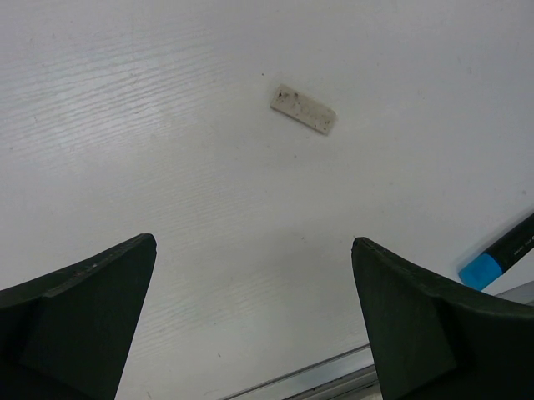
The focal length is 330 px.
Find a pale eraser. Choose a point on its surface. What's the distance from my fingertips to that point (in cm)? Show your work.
Where the fingertips would meet: pixel (251, 242), depth: about 14.9 cm
Pale eraser: pixel (289, 102), depth: about 27.0 cm
Forward = object depth - fingertip depth = 27.0 - 14.9 = 12.1 cm
Right of the fingertips: about 2.7 cm
Down from the fingertips: about -10.2 cm
Distance = sqrt(forward^2 + right^2 + down^2) = sqrt(12.1^2 + 2.7^2 + (-10.2)^2) = 16.1 cm
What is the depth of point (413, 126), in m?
0.295
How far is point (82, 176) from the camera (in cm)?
26.6
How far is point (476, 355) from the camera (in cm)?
6.2
